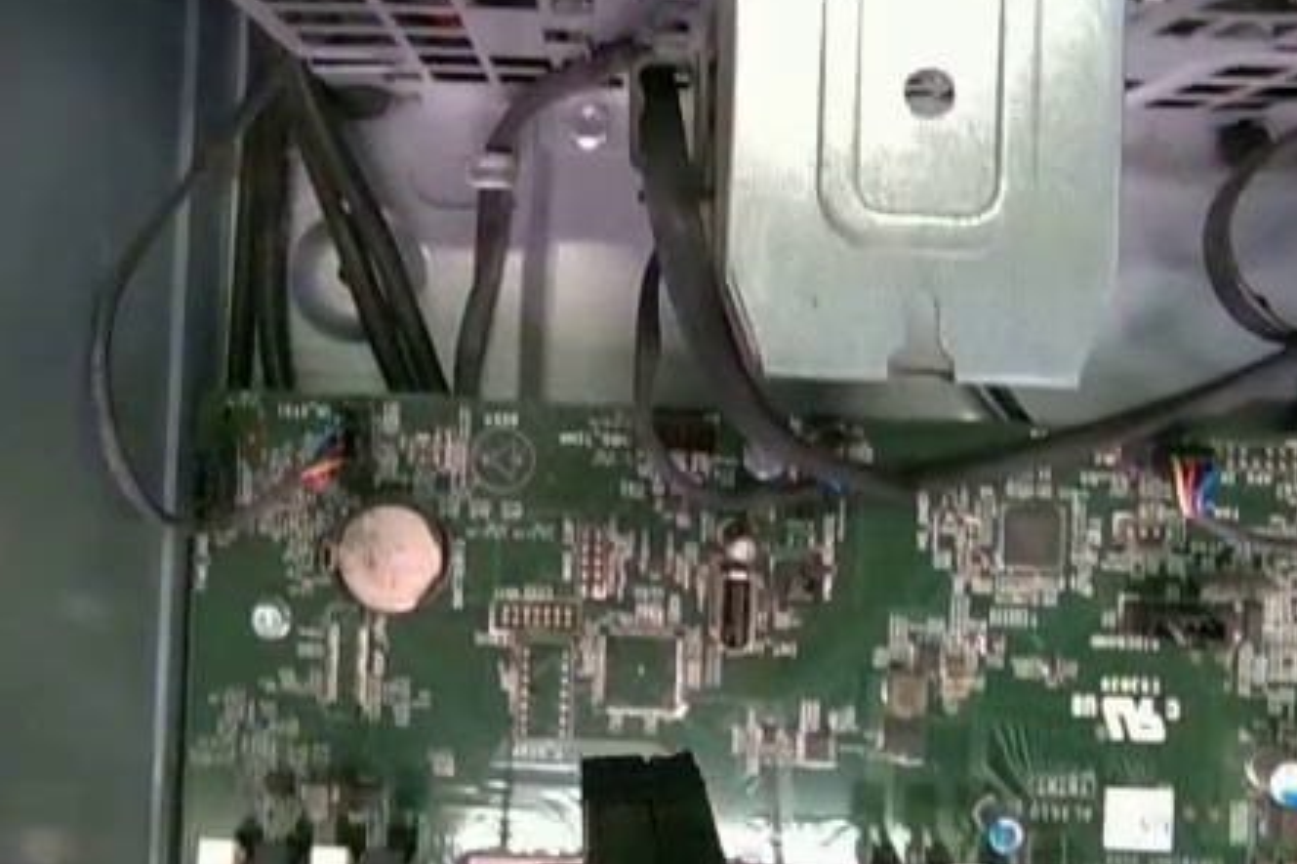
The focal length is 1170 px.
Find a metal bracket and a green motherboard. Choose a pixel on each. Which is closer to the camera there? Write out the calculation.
Metal bracket: pixel (917, 206), depth ≈ 14.2 cm
Green motherboard: pixel (1029, 689), depth ≈ 22.2 cm
Depths: 14.2 < 22.2
Answer: metal bracket
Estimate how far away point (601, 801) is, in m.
0.135
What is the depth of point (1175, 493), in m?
0.221
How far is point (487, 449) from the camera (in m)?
0.226
